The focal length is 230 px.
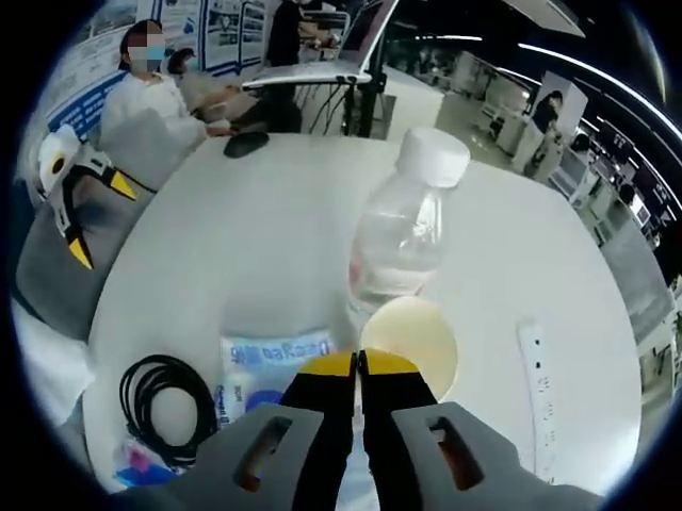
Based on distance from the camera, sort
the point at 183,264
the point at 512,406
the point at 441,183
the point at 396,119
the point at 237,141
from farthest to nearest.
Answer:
the point at 396,119 → the point at 237,141 → the point at 183,264 → the point at 512,406 → the point at 441,183

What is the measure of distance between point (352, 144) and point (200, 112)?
4.616ft

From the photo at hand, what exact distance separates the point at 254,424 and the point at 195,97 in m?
1.783

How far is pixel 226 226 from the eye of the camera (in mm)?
266

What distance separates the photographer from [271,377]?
15.8 cm

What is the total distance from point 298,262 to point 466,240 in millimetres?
240

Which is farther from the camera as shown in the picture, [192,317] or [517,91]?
[517,91]

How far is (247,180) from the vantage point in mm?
332

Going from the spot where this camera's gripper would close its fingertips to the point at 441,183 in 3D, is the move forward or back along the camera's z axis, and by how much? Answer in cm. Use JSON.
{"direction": "back", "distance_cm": 3.5}

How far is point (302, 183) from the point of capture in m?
0.341

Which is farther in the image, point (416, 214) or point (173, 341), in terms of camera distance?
point (173, 341)

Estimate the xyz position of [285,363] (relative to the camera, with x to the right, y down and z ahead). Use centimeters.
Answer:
(-5.7, 9.6, 16.4)

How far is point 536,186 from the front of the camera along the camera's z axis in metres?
0.538

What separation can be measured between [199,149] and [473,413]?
2.192 ft

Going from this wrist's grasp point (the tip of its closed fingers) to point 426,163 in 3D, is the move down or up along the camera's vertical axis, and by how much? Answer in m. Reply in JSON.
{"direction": "up", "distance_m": 0.092}

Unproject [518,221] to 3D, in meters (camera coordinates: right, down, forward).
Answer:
(0.339, -0.055, 0.373)

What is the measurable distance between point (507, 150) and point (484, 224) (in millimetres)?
3917

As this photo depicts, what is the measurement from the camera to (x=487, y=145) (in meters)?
3.051

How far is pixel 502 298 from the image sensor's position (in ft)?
0.817

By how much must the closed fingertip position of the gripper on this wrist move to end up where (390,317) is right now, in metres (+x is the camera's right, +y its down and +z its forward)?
(0.011, -0.013, 0.004)

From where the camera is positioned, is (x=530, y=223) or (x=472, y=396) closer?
(x=472, y=396)

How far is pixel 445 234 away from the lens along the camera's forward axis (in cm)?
31.0

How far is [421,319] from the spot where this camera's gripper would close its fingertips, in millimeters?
33

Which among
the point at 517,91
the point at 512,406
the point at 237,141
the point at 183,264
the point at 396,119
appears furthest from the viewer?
the point at 517,91

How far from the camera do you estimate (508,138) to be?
2.862 metres

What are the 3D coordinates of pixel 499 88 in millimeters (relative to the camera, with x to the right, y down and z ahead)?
(2924, -3223, 2952)

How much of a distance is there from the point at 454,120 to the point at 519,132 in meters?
1.349
